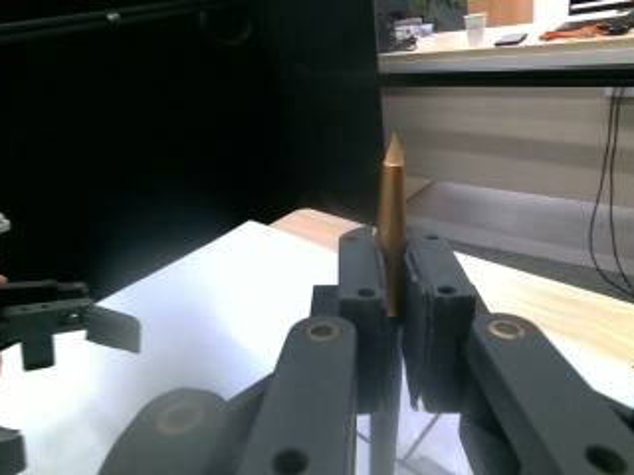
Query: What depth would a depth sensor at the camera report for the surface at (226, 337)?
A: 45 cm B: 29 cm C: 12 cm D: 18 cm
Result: A
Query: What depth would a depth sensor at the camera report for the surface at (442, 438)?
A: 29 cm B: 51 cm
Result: A
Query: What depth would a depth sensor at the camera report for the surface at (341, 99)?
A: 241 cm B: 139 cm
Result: B
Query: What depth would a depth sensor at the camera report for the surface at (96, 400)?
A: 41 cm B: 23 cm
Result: A
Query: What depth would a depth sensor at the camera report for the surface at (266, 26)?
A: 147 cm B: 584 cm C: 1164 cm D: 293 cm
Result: A
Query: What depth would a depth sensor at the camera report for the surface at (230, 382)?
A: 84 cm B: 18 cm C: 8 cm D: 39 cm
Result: D
